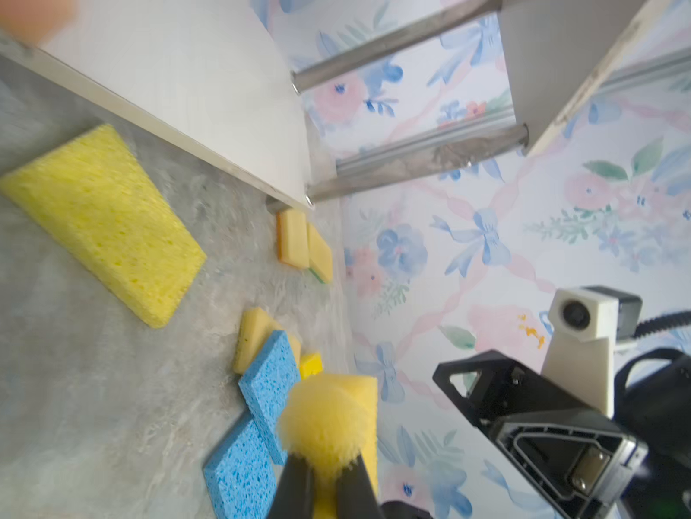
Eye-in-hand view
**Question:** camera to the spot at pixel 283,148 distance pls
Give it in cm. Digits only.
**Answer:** 35.7

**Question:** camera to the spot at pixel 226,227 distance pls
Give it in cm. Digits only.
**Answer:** 32.4

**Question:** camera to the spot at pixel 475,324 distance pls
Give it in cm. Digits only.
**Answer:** 72.9

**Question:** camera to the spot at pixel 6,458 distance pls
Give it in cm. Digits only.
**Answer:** 12.9

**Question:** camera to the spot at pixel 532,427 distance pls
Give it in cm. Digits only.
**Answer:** 19.3

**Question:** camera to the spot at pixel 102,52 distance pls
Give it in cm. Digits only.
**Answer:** 14.7

